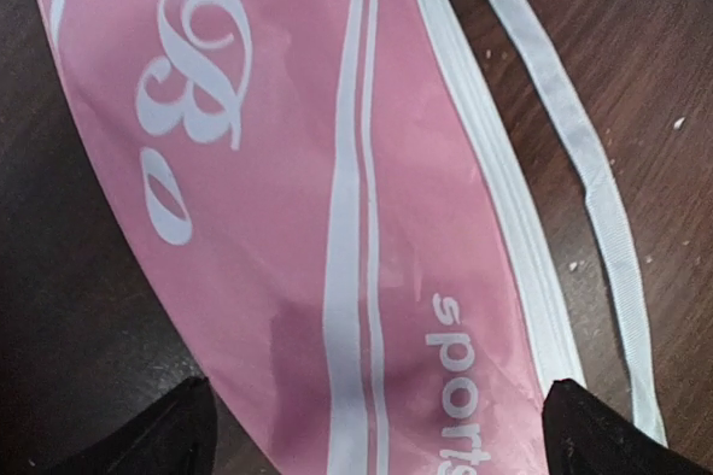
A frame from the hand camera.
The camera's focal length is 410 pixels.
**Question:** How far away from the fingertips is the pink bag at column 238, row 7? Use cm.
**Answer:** 15.2 centimetres

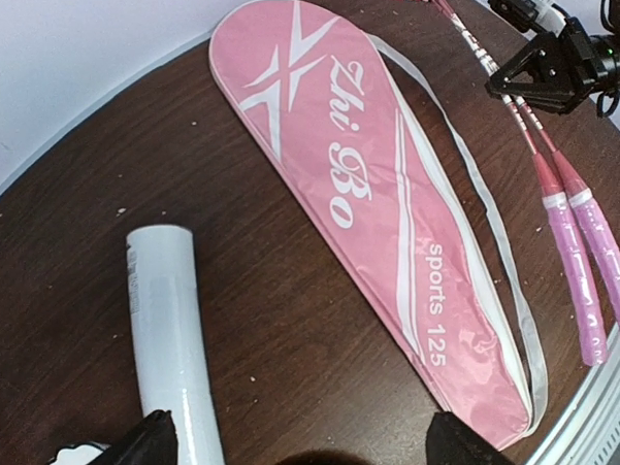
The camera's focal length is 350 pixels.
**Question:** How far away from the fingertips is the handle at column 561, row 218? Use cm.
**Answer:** 30.2 centimetres

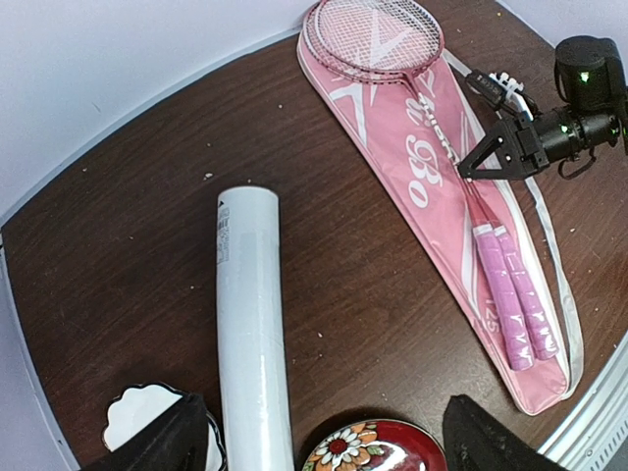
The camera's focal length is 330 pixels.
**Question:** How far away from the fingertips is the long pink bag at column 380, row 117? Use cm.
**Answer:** 40.8 centimetres

